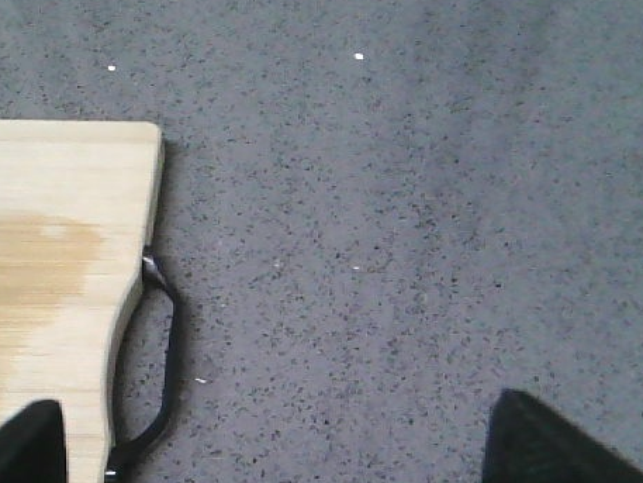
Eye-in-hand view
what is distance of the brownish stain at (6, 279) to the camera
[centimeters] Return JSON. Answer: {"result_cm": 30.2}
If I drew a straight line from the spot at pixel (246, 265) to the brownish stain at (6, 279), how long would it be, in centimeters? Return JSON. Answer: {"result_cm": 10.9}
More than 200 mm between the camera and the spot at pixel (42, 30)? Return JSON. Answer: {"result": true}
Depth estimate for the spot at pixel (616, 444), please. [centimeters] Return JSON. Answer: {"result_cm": 28.9}
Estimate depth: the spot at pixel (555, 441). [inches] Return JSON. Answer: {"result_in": 3.8}
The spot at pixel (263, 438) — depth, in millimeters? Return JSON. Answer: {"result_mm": 281}
